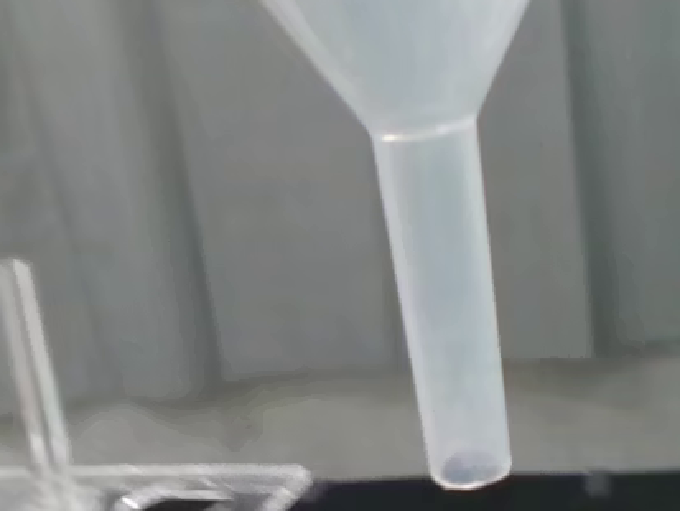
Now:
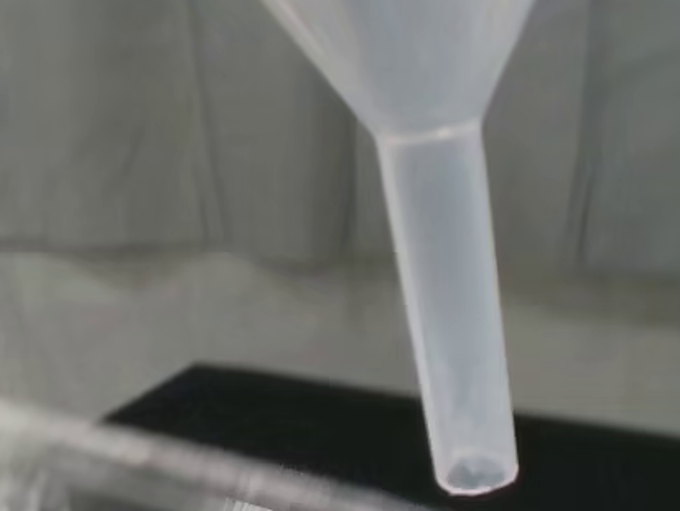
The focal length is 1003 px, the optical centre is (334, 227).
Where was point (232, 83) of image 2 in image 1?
[103, 260]
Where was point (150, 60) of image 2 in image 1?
[30, 251]
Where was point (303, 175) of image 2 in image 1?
[172, 327]
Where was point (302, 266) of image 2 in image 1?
[181, 403]
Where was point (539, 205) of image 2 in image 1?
[359, 322]
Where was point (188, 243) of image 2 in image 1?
[80, 399]
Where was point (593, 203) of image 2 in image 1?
[398, 314]
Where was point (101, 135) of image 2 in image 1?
out of view
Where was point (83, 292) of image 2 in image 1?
out of view
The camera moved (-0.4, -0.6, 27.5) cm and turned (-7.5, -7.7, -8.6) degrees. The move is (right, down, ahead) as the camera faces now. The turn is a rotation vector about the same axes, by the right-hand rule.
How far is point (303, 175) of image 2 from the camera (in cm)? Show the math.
Same point in image 1: (172, 327)
Lens distortion: small
Without the rotation = (172, 327) rotated by (7.5, 7.7, 8.6) degrees = (305, 180)
Parallax in y = 180 - 175 = 5 px, too small to triangulate
Depth by eye ≈ 116.1 cm
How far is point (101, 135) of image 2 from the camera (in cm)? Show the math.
Same point in image 1: out of view, so can't triangulate
Depth by eye ≈ 126.4 cm
